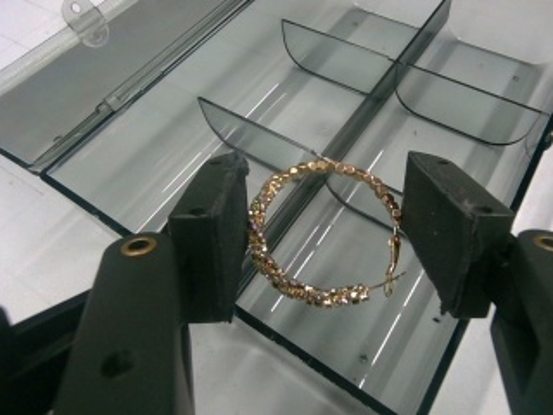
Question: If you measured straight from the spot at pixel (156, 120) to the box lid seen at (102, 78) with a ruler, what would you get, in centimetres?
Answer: 4.8 centimetres.

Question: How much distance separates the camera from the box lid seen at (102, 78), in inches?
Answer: 8.1 inches.

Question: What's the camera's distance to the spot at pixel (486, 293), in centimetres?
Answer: 7.3 centimetres.

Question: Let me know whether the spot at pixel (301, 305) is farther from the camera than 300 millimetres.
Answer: No.

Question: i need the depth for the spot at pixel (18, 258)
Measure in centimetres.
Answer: 15.5 centimetres.

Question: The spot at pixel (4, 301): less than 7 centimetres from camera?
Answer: No.

